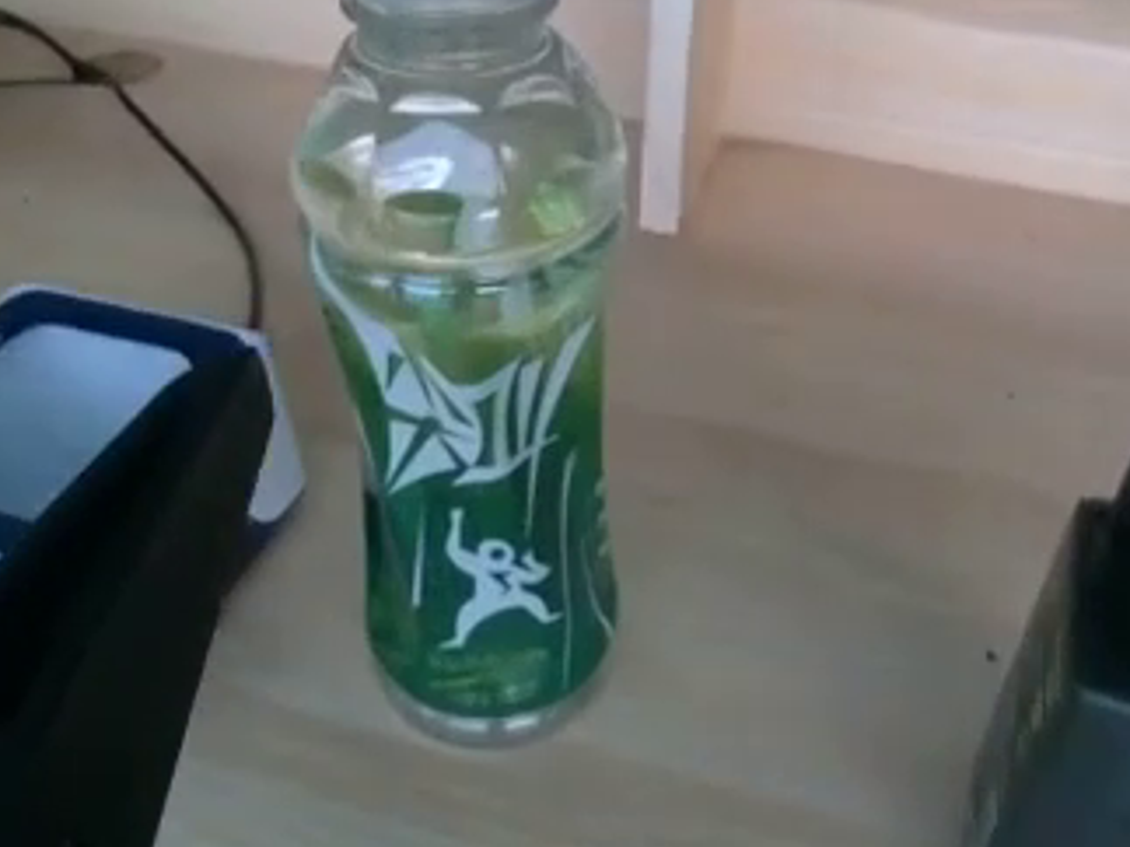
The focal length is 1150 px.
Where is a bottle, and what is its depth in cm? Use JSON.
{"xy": [463, 159], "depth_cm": 19.2}
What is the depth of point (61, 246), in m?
0.491
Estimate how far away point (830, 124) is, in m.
0.526
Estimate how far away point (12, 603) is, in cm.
8.2
